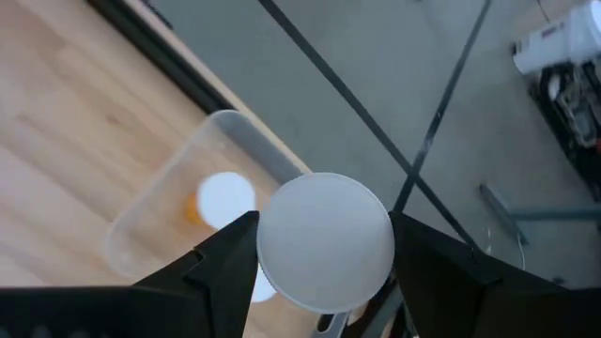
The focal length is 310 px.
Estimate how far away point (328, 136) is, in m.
1.535
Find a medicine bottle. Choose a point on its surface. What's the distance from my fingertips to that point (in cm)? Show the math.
Where the fingertips would meet: pixel (329, 222), depth ~ 10.9 cm
Medicine bottle: pixel (324, 241), depth ~ 9.7 cm
Ahead = object depth - fingertip depth = 9.7 - 10.9 = -1.2 cm
Right of the fingertips ~ -0.3 cm
Down from the fingertips ~ 0.4 cm
Total distance = sqrt(ahead**2 + right**2 + down**2) = sqrt((-1.2)**2 + (-0.3)**2 + 0.4**2) = 1.3 cm
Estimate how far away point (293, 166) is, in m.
0.292
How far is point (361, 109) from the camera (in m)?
1.715
